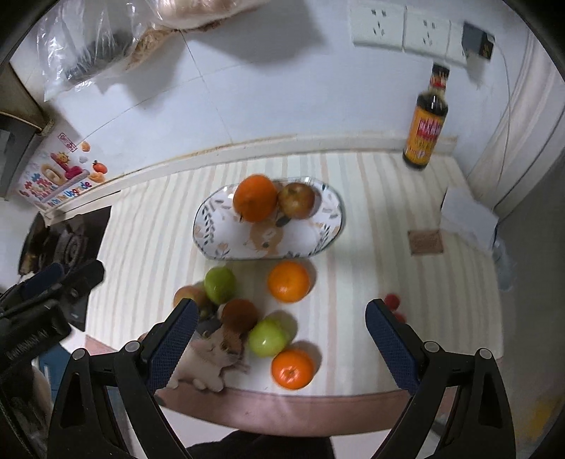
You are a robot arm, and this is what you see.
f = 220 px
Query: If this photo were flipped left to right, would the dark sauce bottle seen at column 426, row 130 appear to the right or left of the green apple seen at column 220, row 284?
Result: left
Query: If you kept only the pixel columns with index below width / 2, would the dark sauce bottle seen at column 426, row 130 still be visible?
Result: no
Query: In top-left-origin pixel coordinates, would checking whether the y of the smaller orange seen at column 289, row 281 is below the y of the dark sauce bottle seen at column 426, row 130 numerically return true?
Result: no
